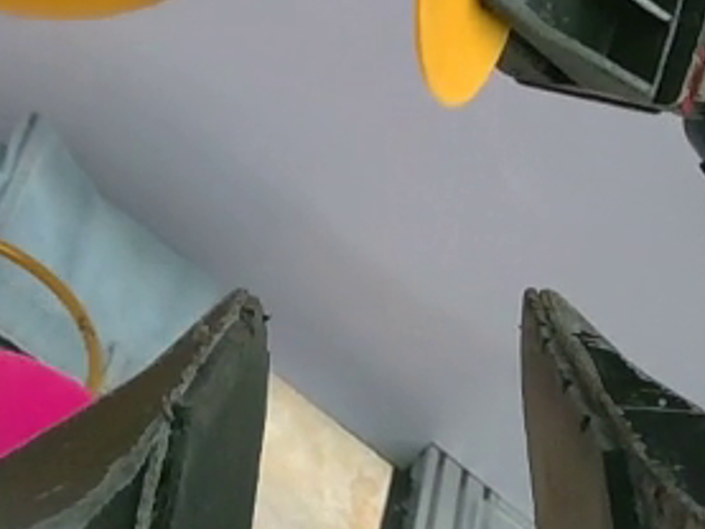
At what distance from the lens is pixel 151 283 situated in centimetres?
85.9

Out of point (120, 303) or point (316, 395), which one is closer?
point (120, 303)

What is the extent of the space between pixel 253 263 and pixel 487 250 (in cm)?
21.7

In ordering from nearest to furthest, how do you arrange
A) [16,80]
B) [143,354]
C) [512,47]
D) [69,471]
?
[69,471] → [512,47] → [143,354] → [16,80]

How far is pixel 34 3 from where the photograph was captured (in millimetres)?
251

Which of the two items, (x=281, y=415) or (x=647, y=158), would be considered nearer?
(x=647, y=158)

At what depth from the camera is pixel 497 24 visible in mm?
240

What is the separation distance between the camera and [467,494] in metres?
0.994

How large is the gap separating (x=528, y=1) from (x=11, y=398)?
0.551ft

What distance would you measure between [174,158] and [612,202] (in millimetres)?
385

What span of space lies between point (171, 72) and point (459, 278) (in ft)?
1.022

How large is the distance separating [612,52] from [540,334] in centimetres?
17.4

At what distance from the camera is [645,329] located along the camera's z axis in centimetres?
89.0

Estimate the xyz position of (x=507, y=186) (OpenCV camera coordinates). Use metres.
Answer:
(0.133, -0.067, 0.845)

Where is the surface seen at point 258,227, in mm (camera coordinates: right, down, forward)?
(-85, -35, 909)

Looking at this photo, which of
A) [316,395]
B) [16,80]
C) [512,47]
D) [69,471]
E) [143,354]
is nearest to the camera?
[69,471]

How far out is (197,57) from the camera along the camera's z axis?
2.752ft

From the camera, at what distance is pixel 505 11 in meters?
0.229

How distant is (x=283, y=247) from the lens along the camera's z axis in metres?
0.915

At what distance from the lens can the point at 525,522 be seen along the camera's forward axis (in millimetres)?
1034

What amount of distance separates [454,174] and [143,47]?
0.286 metres

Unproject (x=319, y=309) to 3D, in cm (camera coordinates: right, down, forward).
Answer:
(-3.0, 4.0, 94.1)
